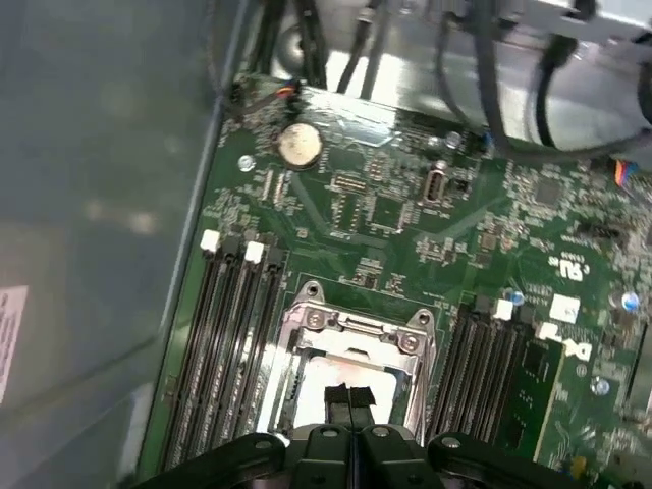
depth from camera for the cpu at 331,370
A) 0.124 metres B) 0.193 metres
B
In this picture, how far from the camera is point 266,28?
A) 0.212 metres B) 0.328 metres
A
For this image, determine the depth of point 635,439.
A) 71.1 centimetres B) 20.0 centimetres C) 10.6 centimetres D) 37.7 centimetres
B
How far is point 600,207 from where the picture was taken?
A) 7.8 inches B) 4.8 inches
A
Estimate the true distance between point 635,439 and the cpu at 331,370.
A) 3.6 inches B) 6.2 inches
B
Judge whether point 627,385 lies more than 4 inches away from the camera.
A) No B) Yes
B
